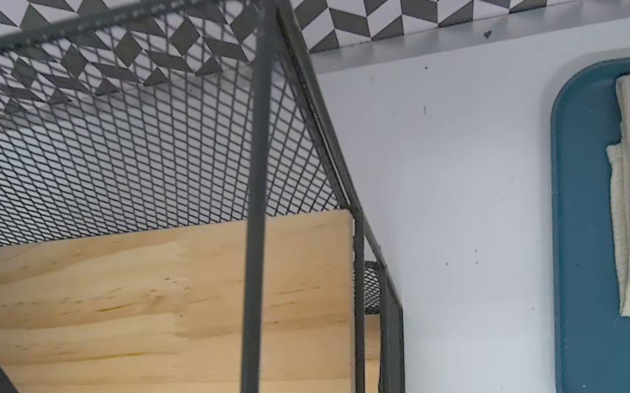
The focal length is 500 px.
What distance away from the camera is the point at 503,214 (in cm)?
35.4

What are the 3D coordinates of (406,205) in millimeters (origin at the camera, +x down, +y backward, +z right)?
(9, -369, 64)

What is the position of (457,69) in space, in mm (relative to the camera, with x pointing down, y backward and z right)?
(-83, -405, 104)

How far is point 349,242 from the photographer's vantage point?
0.18m

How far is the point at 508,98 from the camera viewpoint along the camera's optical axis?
1.274 ft

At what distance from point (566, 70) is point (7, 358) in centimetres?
38.7

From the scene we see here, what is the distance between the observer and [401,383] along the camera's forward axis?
0.31 metres

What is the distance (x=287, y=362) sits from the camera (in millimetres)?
168

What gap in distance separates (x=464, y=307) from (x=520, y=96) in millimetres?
149

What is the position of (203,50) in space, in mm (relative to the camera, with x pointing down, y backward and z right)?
(-40, -160, -34)

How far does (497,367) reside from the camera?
314mm

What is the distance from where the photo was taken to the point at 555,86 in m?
0.39

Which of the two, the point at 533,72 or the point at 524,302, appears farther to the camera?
the point at 533,72

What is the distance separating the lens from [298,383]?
0.17m

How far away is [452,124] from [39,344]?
306 mm

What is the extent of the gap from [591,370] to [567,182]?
4.56 inches

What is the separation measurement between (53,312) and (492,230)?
0.28 m

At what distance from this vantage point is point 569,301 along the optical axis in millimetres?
321
